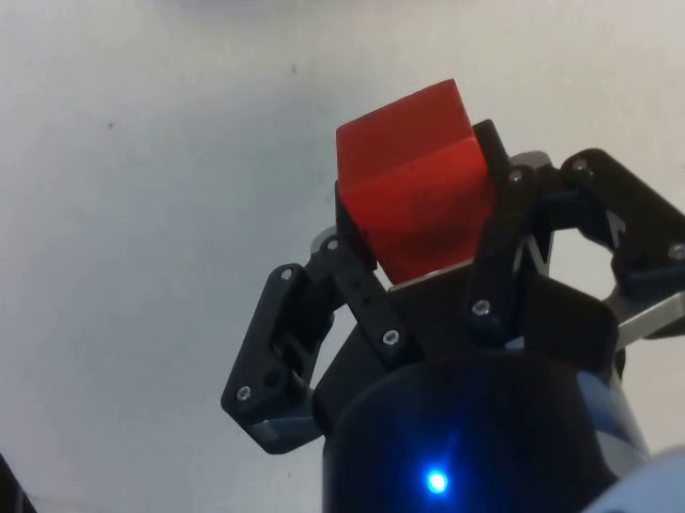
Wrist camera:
Is the spot at (171, 182) further away from the camera than the spot at (109, 355)? Return a boolean. -> false
What's the spatial distance between the spot at (564, 27) and the spot at (20, 206) (cm)? Leave out the unit. -> 34.6
How far is the spot at (347, 73) from me, looking through this camera (cm)? Leave out the unit. -> 37.4
depth of the spot at (20, 206)
Use cm. Leave out the unit. -> 41.9
